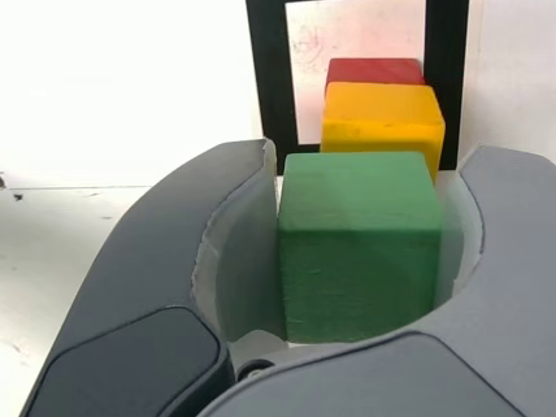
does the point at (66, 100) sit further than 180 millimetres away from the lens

yes

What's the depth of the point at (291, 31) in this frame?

Its depth is about 230 millimetres.

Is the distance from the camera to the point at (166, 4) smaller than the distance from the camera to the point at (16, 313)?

yes

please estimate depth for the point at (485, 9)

I'd estimate 214 millimetres.

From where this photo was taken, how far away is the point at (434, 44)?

Depth: 225 millimetres.

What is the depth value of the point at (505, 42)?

The camera is 220 millimetres from the point at (505, 42).

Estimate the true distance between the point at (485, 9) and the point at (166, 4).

roughly 142 millimetres

